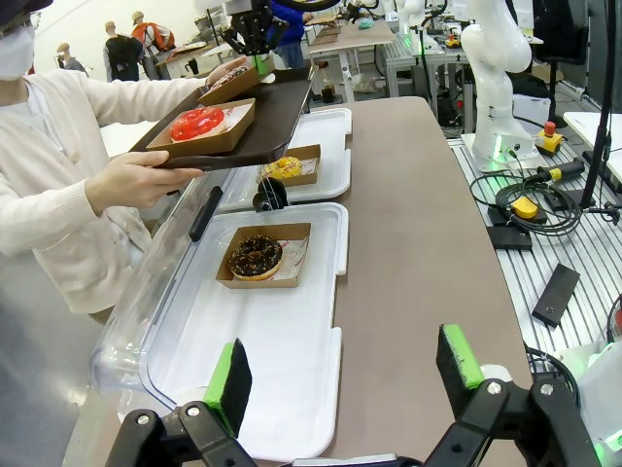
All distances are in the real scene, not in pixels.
A straight line from the point at column 428, row 318 to the point at column 183, row 15 would be 4.70 m long.
The point at column 611, row 186 has a depth from the camera of 0.74 m.
Relative to the camera, the point at column 265, row 224 sits at a depth of 0.66 m.
